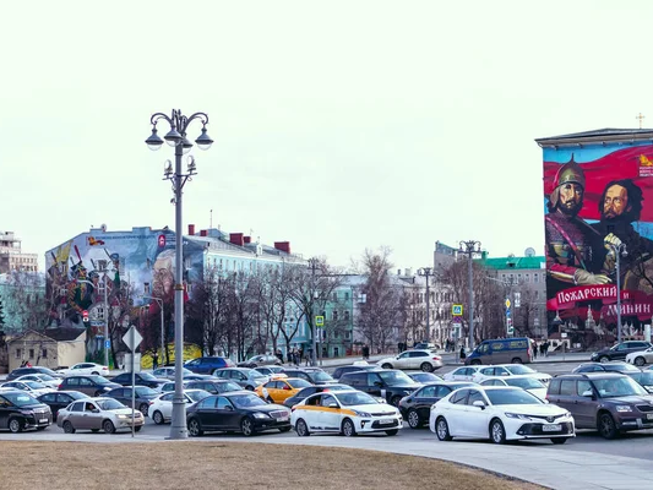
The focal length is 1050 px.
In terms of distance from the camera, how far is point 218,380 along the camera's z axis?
139ft

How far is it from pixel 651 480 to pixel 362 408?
39.9 ft

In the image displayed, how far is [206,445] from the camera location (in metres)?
24.2

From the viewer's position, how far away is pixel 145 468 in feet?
61.4

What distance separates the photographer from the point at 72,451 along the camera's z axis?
22.9 metres

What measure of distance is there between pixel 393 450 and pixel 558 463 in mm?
4144

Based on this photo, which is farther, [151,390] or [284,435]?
[151,390]

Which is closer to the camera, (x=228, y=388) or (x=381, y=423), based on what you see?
(x=381, y=423)

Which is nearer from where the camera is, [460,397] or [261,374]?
[460,397]

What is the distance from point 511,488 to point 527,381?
732 inches

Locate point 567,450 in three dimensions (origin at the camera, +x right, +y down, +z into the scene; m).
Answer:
(5.15, 4.38, 22.34)

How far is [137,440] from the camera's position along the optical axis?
29194 mm

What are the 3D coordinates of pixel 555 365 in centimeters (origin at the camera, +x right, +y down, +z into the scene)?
(1391, 733, 6351)

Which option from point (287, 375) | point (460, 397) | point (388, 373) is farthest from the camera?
point (287, 375)

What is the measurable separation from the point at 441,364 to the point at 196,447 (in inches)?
1716

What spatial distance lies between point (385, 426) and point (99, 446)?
7.63m

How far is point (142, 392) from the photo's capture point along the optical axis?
41.0m

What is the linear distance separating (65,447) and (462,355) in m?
50.6

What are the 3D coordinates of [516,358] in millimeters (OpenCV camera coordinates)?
(11300, 6745, 62267)

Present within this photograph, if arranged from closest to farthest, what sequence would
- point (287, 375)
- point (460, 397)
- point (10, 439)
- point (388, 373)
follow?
point (460, 397) < point (10, 439) < point (388, 373) < point (287, 375)

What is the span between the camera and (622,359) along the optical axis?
61211mm

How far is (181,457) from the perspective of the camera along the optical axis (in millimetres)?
20637

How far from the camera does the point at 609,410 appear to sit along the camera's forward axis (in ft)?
82.7
